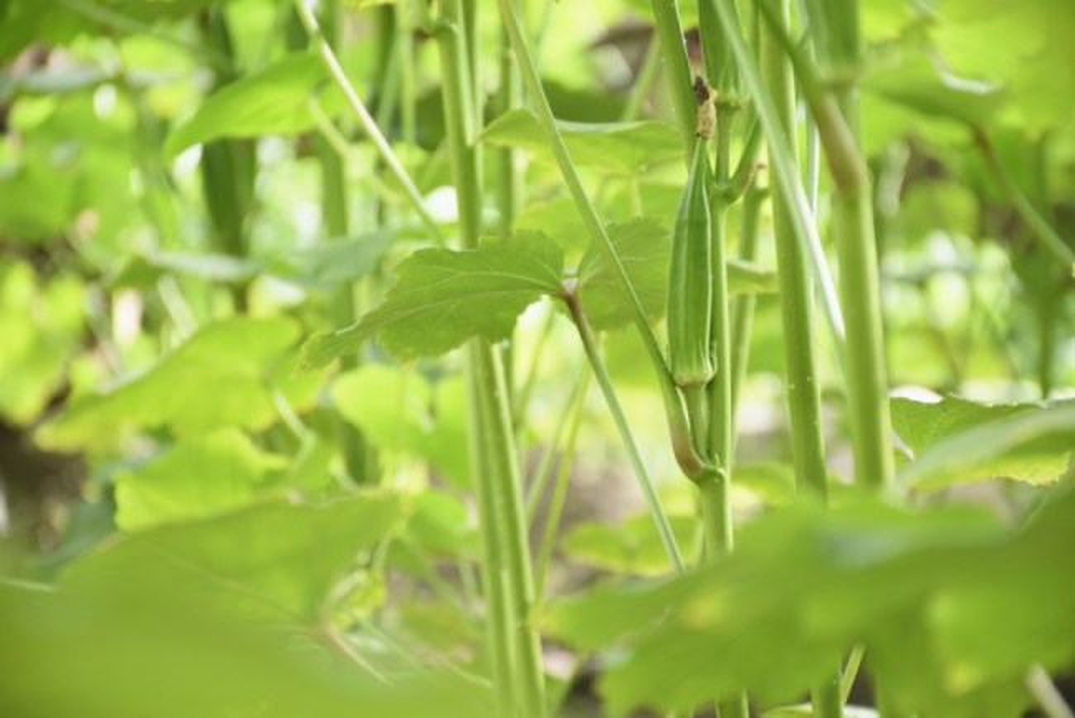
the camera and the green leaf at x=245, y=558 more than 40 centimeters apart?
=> Yes.
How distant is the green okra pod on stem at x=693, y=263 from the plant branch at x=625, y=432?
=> 8.8 centimeters.
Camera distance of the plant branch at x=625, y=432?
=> 79.4 centimeters.
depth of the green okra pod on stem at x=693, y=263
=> 74.4 centimeters.
